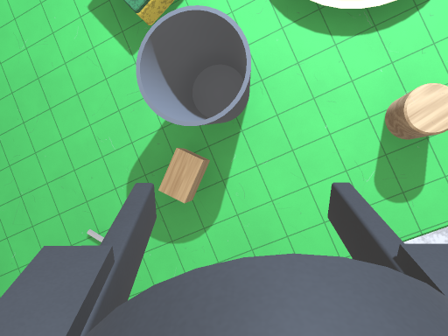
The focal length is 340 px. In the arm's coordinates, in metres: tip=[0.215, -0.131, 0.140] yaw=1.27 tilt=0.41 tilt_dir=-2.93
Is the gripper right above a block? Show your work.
Block: at (184, 175)
Spot straight below the gripper: (267, 180)
Gap right in the picture ≈ -0.070 m
Gap up in the picture ≈ 0.004 m
Picture right, in the arm's axes = (cos(yaw), sin(yaw)) = (cos(1.27), sin(1.27)) = (0.296, 0.955)
Picture up, in the arm's axes = (-sin(yaw), cos(yaw)) = (-0.955, 0.296)
Move = gap right × picture right + gap up × picture up = -0.070 × (0.296, 0.955) + 0.004 × (-0.955, 0.296) = (-0.025, -0.066) m
New position = tip + move = (0.215, -0.131) + (-0.025, -0.066) = (0.190, -0.197) m
Length of the move = √((-0.025)² + (-0.066)²) = 0.071 m
Lined up (within 0.02 m)? 0.071 ≥ 0.02, so no
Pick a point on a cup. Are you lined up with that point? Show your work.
Cup: at (195, 67)
Spot straight below the gripper: (267, 180)
Gap right in the picture ≈ -0.061 m
Gap up in the picture ≈ 0.100 m
Picture right, in the arm's axes = (cos(yaw), sin(yaw)) = (cos(1.27), sin(1.27)) = (0.296, 0.955)
Picture up, in the arm's axes = (-sin(yaw), cos(yaw)) = (-0.955, 0.296)
Move = gap right × picture right + gap up × picture up = -0.061 × (0.296, 0.955) + 0.100 × (-0.955, 0.296) = (-0.114, -0.029) m
New position = tip + move = (0.215, -0.131) + (-0.114, -0.029) = (0.101, -0.160) m
Length of the move = √((-0.114)² + (-0.029)²) = 0.118 m
Lined up (within 0.02 m)? 0.118 ≥ 0.02, so no
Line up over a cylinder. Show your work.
Cylinder: at (419, 112)
Spot straight below the gripper: (267, 180)
Gap right in the picture ≈ 0.107 m
Gap up in the picture ≈ 0.050 m
Picture right, in the arm's axes = (cos(yaw), sin(yaw)) = (cos(1.27), sin(1.27)) = (0.296, 0.955)
Picture up, in the arm's axes = (-sin(yaw), cos(yaw)) = (-0.955, 0.296)
Move = gap right × picture right + gap up × picture up = 0.107 × (0.296, 0.955) + 0.050 × (-0.955, 0.296) = (-0.016, 0.117) m
New position = tip + move = (0.215, -0.131) + (-0.016, 0.117) = (0.199, -0.014) m
Length of the move = √((-0.016)² + 0.117²) = 0.118 m
Lined up already (within 0.02 m)? 0.118 ≥ 0.02, so no
